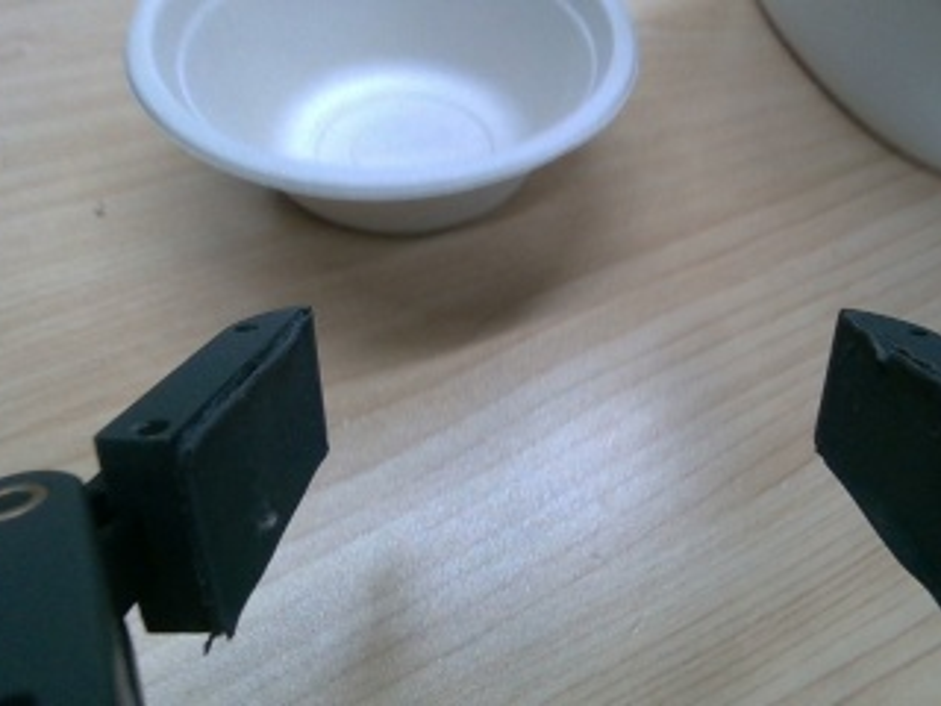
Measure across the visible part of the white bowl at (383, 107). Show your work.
Real size ≈ 10.7 cm
Opposite edges: (154, 116), (613, 116)
Apparent size = 613 − 154 = 459 px
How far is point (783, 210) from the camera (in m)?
0.208
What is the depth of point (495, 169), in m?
0.142
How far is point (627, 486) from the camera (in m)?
0.153
